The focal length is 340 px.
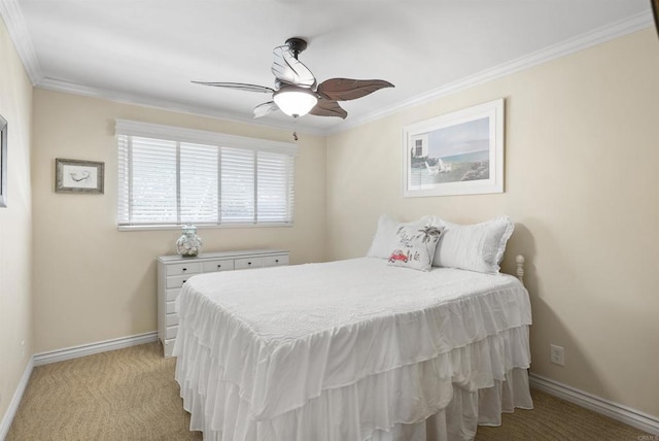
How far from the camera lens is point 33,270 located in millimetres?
3002

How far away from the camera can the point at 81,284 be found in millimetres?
3248

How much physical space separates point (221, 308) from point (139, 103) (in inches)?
107

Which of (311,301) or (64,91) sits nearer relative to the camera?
(311,301)

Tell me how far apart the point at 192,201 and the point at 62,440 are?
2333mm

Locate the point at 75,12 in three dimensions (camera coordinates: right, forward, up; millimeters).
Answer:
(-1514, 2057, 1237)

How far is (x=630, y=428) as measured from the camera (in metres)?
2.13

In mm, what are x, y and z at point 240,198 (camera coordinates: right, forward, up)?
(-1076, 4164, 267)

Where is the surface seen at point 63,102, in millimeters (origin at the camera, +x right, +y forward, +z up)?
(-2414, 3127, 1069)

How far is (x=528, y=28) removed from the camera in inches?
88.6

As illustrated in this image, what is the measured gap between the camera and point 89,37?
92.3 inches

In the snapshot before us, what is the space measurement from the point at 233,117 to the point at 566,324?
149 inches

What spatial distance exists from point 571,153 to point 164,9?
9.25 ft

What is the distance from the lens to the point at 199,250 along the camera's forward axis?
11.7ft

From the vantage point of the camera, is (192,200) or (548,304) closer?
(548,304)

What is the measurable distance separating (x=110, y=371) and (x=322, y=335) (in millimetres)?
2460

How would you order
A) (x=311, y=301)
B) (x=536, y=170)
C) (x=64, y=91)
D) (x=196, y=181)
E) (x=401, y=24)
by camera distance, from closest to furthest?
(x=311, y=301)
(x=401, y=24)
(x=536, y=170)
(x=64, y=91)
(x=196, y=181)

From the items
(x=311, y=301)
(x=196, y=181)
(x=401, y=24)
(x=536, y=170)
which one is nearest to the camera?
(x=311, y=301)

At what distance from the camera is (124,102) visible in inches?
135

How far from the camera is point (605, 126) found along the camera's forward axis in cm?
228

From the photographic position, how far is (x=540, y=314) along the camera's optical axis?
2.61 metres

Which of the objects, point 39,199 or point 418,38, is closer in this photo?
point 418,38

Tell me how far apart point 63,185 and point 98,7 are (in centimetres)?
178
